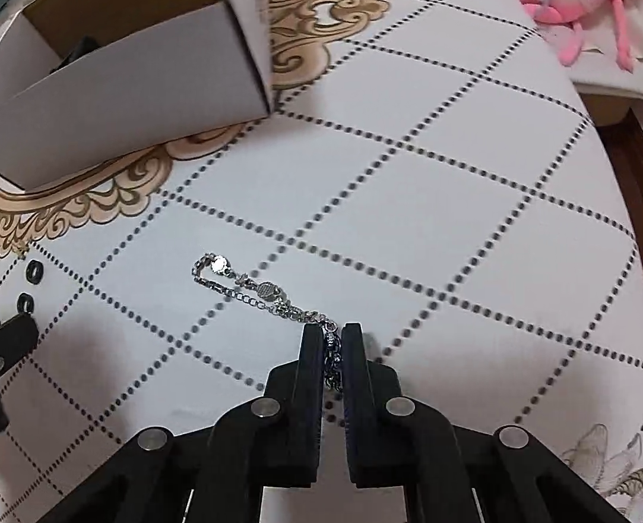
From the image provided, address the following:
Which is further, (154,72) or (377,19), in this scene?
(377,19)

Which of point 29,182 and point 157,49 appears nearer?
point 157,49

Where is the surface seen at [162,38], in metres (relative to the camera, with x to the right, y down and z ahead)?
(-0.059, -0.080, 0.106)

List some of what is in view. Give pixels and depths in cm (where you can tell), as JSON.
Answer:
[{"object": "silver chain bracelet", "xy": [254, 290]}, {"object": "round table", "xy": [452, 194], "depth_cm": 14.1}]

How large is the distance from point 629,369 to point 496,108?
13.5 cm

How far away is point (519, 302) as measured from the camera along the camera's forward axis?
0.126 metres

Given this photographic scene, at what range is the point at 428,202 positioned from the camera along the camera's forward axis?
0.465 ft

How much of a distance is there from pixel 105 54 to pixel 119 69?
1.0 centimetres

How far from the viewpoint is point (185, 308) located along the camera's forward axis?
0.144 meters

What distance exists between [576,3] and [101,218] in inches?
30.07

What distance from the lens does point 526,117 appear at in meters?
0.145

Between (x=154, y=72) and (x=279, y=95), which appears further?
(x=279, y=95)

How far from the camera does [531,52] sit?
6.13 inches

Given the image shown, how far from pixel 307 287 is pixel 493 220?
7.9 cm

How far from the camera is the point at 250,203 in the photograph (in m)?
0.152

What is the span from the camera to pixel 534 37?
15.8 cm

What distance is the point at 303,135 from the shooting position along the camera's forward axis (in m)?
0.158

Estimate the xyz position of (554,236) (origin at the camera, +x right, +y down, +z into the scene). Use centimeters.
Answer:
(9.7, -0.9, 13.0)
